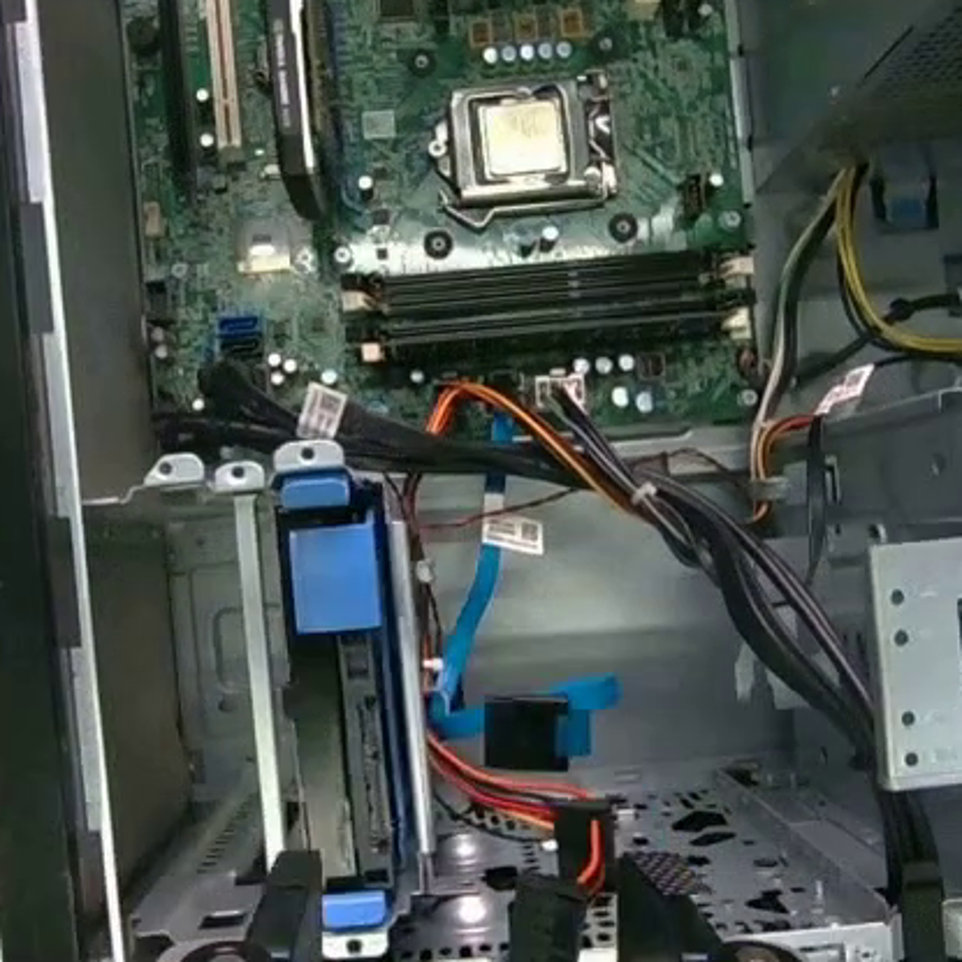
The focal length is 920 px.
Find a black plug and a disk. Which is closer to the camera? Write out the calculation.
Black plug: at (548, 898), depth ≈ 20.1 cm
Disk: at (332, 589), depth ≈ 23.5 cm
Compare the depths: 20.1 < 23.5
Answer: black plug
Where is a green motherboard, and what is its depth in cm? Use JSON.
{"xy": [443, 226], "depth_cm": 37.7}
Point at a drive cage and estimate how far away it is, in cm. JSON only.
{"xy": [339, 675], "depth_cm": 24.1}
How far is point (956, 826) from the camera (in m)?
0.26
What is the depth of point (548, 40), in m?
0.38
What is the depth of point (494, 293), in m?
0.37
